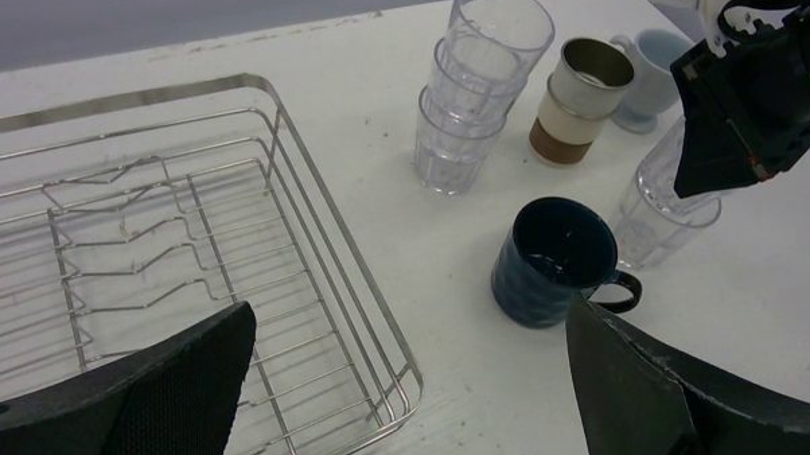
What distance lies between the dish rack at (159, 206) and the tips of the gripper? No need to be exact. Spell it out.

forty-one centimetres

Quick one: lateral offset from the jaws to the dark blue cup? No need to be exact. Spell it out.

right by twelve centimetres

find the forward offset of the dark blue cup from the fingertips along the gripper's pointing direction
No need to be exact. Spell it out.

twenty-four centimetres

